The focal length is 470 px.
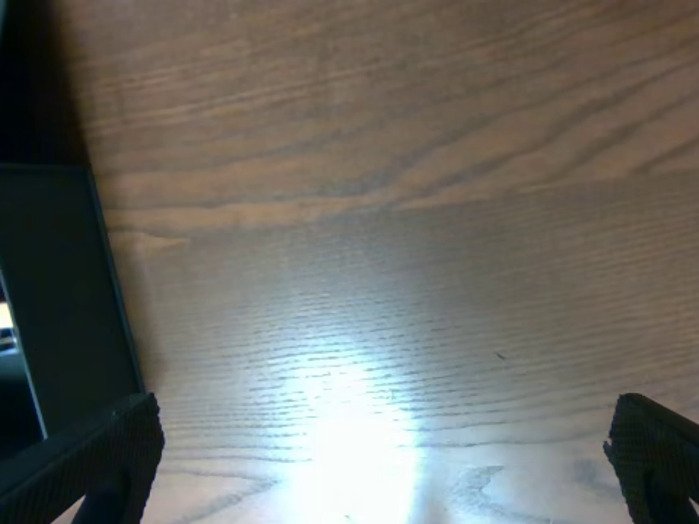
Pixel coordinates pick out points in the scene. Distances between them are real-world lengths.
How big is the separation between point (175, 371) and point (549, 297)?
0.262 metres

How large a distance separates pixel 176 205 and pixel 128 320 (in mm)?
92

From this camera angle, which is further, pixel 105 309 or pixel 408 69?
pixel 105 309

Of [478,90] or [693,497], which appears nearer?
[693,497]

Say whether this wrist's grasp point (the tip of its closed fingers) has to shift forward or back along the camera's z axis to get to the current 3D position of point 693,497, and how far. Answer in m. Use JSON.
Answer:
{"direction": "back", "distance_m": 0.026}

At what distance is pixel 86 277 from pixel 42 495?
0.278m

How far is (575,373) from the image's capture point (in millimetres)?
290

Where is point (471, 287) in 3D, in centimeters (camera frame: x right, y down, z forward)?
(7.7, 1.6, 29.4)

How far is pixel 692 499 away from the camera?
0.069m

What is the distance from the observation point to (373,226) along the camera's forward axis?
30.0 cm

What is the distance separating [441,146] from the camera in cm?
28.3

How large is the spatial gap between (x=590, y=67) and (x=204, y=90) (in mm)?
234

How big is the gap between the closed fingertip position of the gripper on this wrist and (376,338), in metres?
0.219

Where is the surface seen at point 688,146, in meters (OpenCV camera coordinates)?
(0.194, -0.066, 0.255)

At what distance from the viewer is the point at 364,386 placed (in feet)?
1.049

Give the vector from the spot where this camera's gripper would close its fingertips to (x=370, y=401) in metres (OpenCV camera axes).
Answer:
(0.008, 0.060, 0.226)

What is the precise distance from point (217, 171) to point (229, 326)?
4.15 inches

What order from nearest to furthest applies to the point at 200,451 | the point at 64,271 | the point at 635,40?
1. the point at 635,40
2. the point at 64,271
3. the point at 200,451

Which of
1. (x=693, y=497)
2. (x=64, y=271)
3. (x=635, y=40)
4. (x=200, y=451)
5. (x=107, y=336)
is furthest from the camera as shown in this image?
(x=200, y=451)

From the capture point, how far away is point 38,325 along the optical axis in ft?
0.897

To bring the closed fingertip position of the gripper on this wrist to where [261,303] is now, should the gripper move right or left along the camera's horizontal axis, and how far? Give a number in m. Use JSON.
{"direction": "left", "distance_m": 0.065}

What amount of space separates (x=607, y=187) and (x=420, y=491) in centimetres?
23.6

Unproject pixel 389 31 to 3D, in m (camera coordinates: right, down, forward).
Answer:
(0.024, -0.137, 0.277)

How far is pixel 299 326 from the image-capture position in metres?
0.322

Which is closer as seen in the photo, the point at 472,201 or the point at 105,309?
the point at 472,201

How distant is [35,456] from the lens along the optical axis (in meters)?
0.070

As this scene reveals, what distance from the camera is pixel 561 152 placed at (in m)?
0.270
